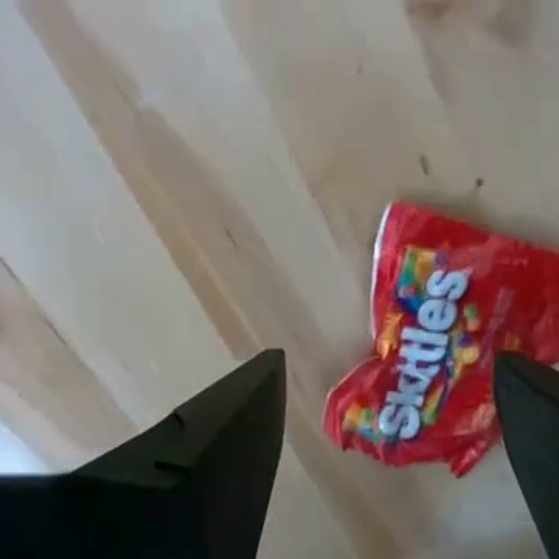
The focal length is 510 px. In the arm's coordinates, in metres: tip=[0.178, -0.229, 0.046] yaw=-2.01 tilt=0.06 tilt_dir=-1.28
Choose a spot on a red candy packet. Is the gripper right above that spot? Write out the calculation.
Red candy packet: at (457, 345)
Spot straight below the gripper: (373, 304)
Gap right in the image ≈ 0.024 m
Gap up in the image ≈ -0.011 m
Image right, in the arm's axes = (cos(yaw), sin(yaw)) = (cos(-2.01), sin(-2.01)) = (-0.425, -0.905)
Image up, in the arm's axes = (-sin(yaw), cos(yaw)) = (0.905, -0.425)
Move = gap right * image right + gap up * image up = 0.024 * (-0.425, -0.905) + (-0.011) * (0.905, -0.425) = (-0.020, -0.017) m
Goal = tip + move = (0.178, -0.229) + (-0.020, -0.017) = (0.158, -0.246) m
Length of the move = sqrt((-0.020)^2 + (-0.017)^2) = 0.026 m
Lined up (within 0.02 m)? 0.026 >= 0.02, so no
